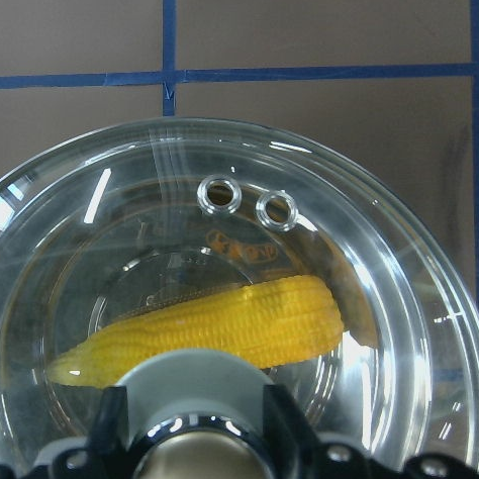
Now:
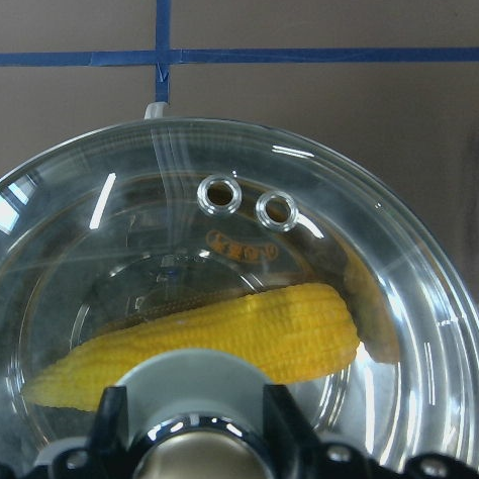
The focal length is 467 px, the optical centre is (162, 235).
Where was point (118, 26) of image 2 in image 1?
[129, 50]
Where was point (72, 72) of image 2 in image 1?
[88, 91]
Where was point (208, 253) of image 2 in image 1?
[209, 249]
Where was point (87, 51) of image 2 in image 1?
[102, 72]
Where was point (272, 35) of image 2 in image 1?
[267, 56]
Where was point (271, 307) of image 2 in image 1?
[265, 295]
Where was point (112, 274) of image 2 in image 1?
[125, 270]
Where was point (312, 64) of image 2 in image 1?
[304, 81]
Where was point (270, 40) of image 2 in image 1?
[265, 61]
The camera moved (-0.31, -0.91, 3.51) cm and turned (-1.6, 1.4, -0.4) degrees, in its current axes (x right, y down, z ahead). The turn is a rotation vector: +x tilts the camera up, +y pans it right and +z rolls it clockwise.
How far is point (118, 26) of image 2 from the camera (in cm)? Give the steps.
In image 1: (129, 50)
Lens distortion: small
With the camera's turn undone = (129, 50) rotated by (1.6, -1.4, 0.4) degrees = (118, 34)
Parallax in y = 34 - 26 = 8 px, too small to triangulate
Estimated depth: about 32.6 cm
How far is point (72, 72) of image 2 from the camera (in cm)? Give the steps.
In image 1: (88, 91)
Lens distortion: small
With the camera's turn undone = (88, 91) rotated by (1.6, -1.4, 0.4) degrees = (77, 75)
Parallax in x = 77 - 72 = 5 px, too small to triangulate
Estimated depth: about 32.7 cm
